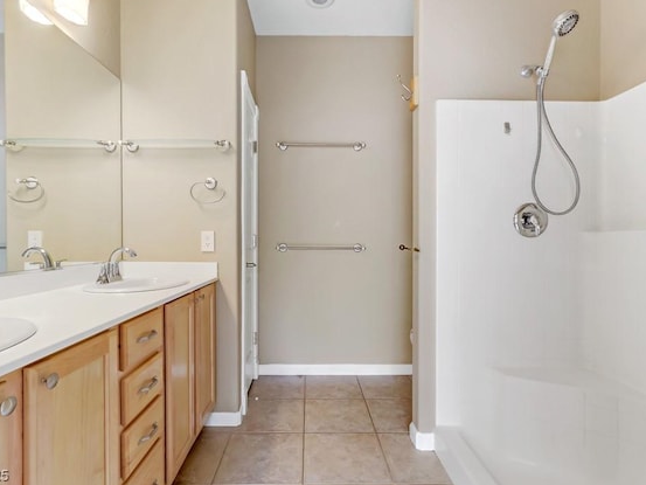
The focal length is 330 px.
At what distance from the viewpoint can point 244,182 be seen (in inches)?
76.8

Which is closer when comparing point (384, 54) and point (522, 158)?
point (522, 158)

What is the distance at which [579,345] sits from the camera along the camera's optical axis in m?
1.69

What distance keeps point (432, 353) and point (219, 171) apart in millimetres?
1516

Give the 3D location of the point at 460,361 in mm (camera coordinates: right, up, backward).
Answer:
(698, -603, -1698)

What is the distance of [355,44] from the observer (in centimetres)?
255

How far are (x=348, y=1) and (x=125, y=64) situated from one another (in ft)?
4.78

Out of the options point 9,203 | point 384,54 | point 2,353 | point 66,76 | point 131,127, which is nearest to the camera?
point 2,353

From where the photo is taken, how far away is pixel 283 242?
8.38 ft

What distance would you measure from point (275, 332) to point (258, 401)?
528 millimetres

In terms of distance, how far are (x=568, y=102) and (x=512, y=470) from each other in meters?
1.77

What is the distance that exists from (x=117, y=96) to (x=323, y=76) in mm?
1431

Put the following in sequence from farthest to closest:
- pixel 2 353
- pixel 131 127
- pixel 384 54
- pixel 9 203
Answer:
pixel 384 54, pixel 131 127, pixel 9 203, pixel 2 353

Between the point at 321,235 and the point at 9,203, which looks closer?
the point at 9,203

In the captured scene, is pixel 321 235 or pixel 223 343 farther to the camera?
pixel 321 235

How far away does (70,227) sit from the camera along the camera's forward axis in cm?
157

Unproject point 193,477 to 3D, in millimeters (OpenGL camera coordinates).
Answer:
(-587, -1061, -1495)

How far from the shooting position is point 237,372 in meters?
1.91

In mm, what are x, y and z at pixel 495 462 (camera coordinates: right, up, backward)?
(781, -993, -1522)

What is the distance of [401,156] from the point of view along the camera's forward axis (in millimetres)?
2578

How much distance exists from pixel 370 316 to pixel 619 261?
1.51 metres

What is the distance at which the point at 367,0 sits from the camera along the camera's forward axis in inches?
85.8

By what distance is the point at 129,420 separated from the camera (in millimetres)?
1037
